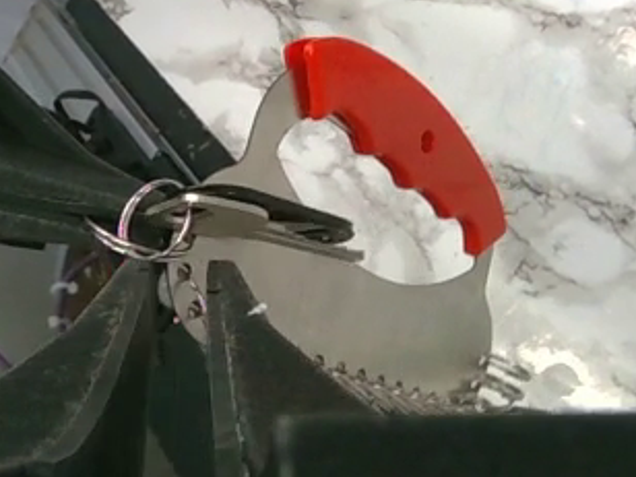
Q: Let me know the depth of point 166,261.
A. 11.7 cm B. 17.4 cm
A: B
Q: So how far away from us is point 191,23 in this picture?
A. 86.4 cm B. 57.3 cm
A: B
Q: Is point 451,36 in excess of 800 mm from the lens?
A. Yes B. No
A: B
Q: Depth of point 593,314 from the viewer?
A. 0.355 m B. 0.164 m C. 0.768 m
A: A
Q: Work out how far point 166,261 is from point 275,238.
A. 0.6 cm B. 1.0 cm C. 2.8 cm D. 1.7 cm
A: C
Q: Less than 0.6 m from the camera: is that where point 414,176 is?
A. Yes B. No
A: A
